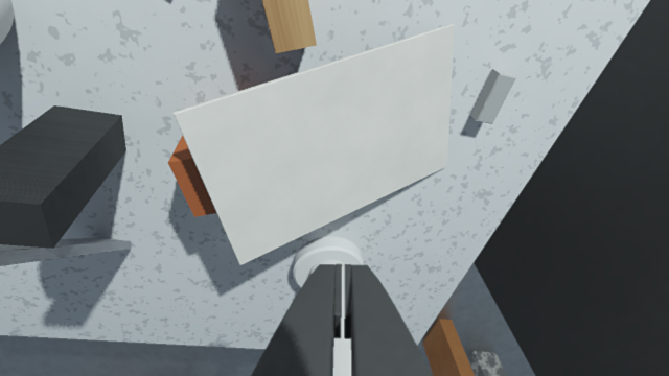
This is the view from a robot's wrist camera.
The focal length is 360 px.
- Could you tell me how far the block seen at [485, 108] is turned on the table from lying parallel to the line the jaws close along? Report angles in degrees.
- 76°.
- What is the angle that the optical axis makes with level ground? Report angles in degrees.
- 54°.
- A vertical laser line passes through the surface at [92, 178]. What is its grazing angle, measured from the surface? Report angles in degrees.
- 0°.
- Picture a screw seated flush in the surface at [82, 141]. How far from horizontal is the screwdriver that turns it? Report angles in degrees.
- 0°.
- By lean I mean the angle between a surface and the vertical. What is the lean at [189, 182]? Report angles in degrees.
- 90°.
